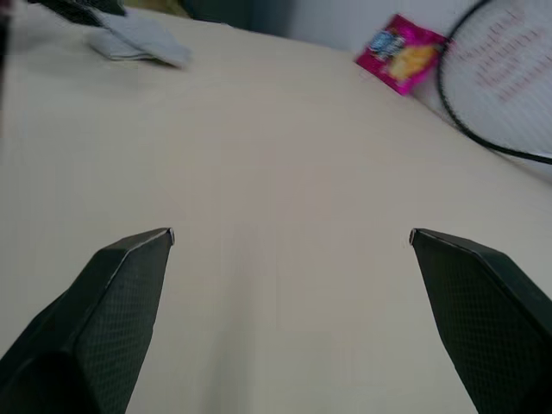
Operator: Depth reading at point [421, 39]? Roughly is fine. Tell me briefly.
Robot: Around 77 cm.
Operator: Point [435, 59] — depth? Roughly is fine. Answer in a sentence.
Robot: Point [435, 59] sits about 75 cm away.
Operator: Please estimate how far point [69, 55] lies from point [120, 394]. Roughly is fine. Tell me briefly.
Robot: approx 45 cm
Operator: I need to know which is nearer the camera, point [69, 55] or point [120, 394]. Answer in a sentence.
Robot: That would be point [120, 394].
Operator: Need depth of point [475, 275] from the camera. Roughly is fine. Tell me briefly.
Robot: Around 7 cm.
